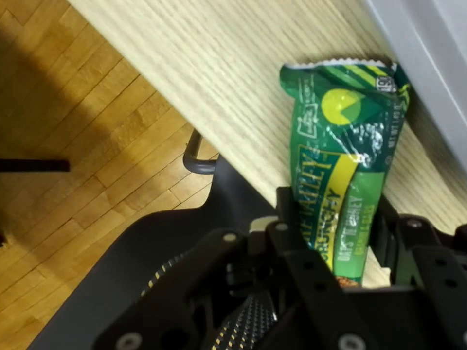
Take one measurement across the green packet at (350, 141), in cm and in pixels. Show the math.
Physical size: about 8.9 cm
Edges: (342, 59), (363, 268)
Size in pixels = sqrt((363 - 342)^2 + (268 - 59)^2) = 210 px
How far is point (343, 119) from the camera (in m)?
0.129
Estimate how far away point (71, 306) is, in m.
0.252
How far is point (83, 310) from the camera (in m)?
0.258
